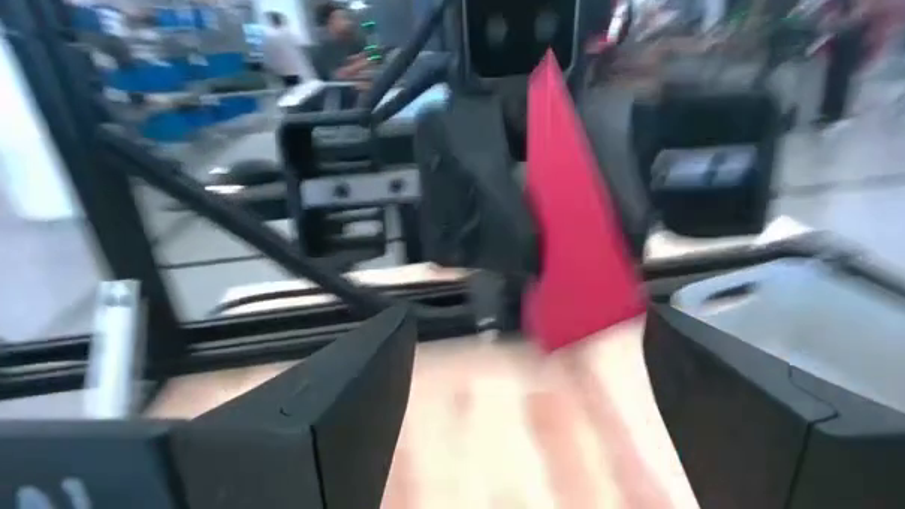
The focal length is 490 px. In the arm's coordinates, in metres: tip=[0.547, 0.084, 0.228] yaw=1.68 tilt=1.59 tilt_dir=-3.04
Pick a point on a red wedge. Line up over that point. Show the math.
Red wedge: pixel (576, 226)
Spot straight below the gripper: (532, 324)
Gap right in the image ≈ 0.012 m
Gap up in the image ≈ 0.006 m
Image right, in the arm's axes = (cos(yaw), sin(yaw)) = (cos(1.68), sin(1.68)) = (-0.109, 0.994)
Image up, in the arm's axes = (-sin(yaw), cos(yaw)) = (-0.994, -0.109)
Move = gap right · image right + gap up · image up = 0.012 · (-0.109, 0.994) + 0.006 · (-0.994, -0.109) = (-0.007, 0.011) m
New position = tip + move = (0.547, 0.084) + (-0.007, 0.011) = (0.540, 0.095) m
Distance to move = √((-0.007)² + 0.011²) = 0.013 m
Lined up before moving (within 0.02 m)? 0.013 < 0.02, so yes
